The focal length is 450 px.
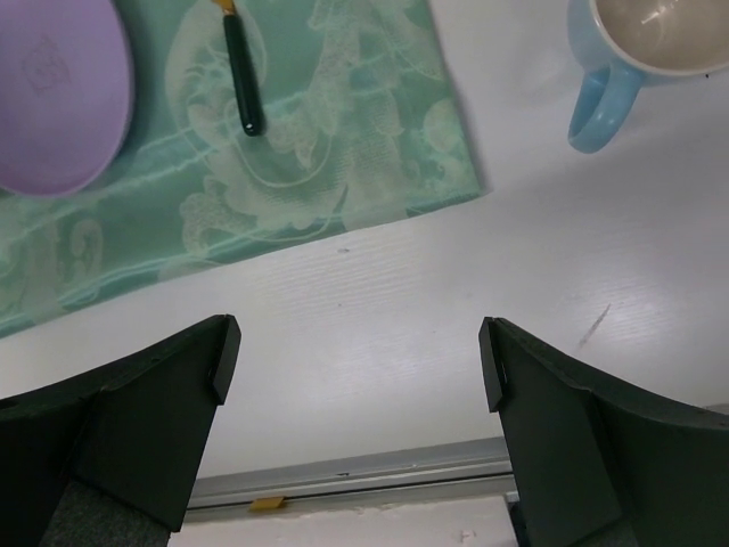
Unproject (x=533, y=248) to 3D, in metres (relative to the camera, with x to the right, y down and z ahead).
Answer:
(0.110, -0.015, 0.308)

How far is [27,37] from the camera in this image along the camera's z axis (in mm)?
349

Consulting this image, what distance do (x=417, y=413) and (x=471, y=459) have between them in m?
0.059

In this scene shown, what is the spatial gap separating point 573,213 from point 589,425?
0.246 m

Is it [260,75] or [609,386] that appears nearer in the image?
[609,386]

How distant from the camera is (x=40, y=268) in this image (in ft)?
1.321

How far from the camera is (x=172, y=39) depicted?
0.323 m

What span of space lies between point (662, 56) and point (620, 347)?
18.7cm

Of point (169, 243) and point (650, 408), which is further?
point (169, 243)

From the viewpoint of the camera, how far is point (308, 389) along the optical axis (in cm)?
38.2

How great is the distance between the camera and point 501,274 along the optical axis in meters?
0.318

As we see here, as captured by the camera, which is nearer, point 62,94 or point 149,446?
point 149,446

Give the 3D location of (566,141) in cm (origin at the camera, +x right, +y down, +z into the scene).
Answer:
(12.3, -8.2, 28.6)

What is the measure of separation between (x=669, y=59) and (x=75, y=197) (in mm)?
447

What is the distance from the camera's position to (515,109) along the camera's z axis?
28.8cm

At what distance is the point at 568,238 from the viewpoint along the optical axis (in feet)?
0.987

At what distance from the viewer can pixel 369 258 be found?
33.8cm

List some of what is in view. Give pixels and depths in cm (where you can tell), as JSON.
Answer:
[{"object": "light blue mug", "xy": [638, 51]}, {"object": "bare white dinner table", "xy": [376, 286], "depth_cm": 34.3}, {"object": "mat", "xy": [320, 149], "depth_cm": 31.5}]
